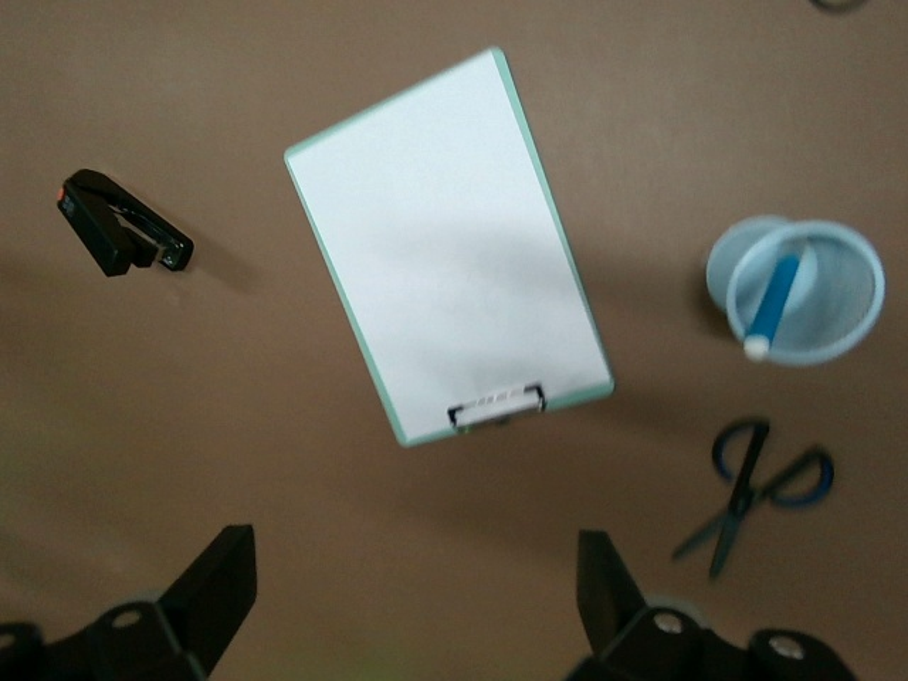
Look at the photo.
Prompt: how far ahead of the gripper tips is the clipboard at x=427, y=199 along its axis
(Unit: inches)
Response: 13.6 inches in the pointing direction.

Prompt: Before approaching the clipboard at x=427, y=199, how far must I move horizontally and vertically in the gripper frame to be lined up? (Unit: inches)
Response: Move 0.5 inches left and 5.9 inches up.

